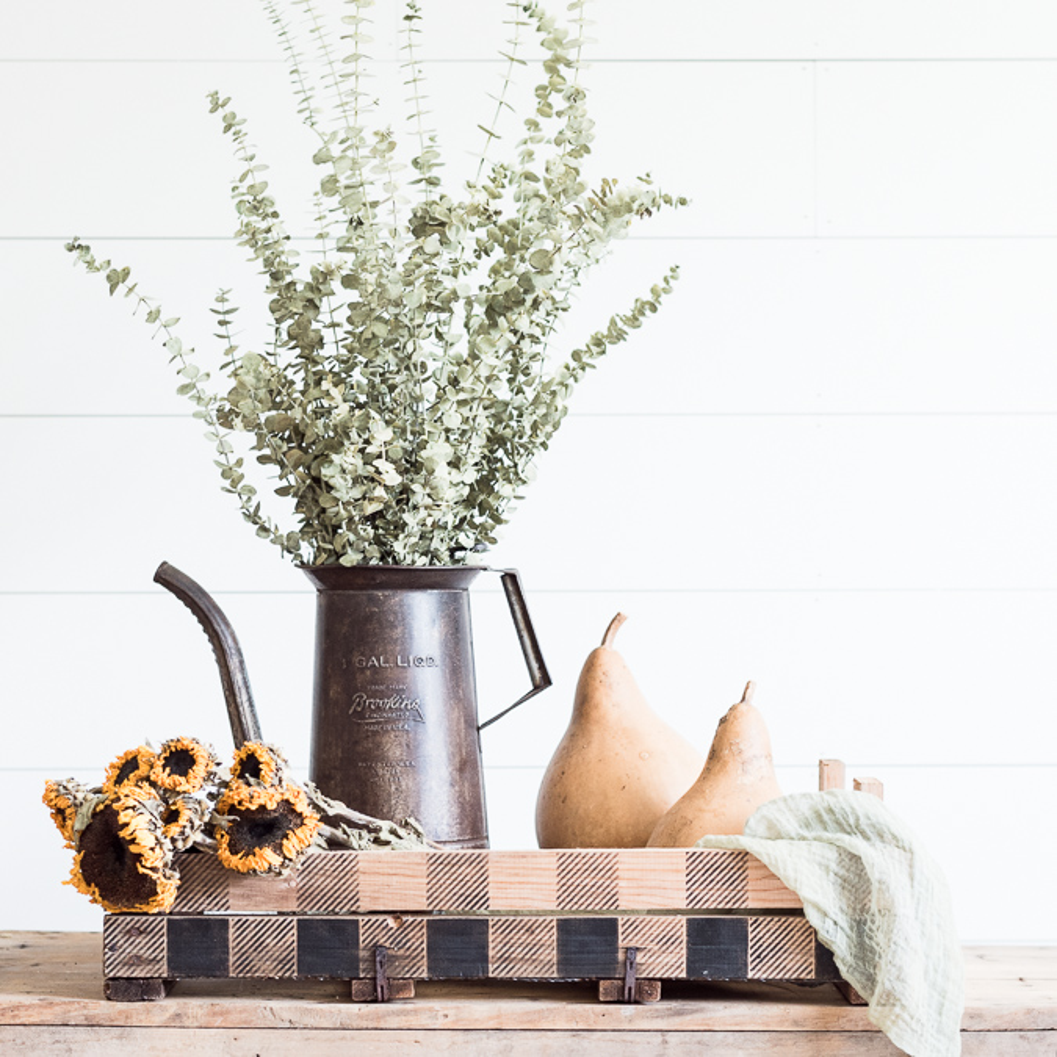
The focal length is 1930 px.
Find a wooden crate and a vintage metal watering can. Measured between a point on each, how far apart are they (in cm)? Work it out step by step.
Wooden crate: at (479, 923), depth ≈ 151.9 cm
Vintage metal watering can: at (387, 691), depth ≈ 164.2 cm
Offset in the image plane ≈ 19.1 cm
Depth offset = 164.2 - 151.9 = 12.3 cm
Distance = √(offset in the image plane² + depth offset²) = √(19.1² + 12.3²) = 22.7 cm
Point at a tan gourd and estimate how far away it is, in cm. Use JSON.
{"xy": [611, 760], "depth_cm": 167.6}
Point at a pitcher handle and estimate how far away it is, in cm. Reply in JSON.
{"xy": [523, 639], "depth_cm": 176.1}
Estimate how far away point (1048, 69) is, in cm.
220.0
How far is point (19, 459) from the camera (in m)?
2.19
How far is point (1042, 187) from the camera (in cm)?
219.7
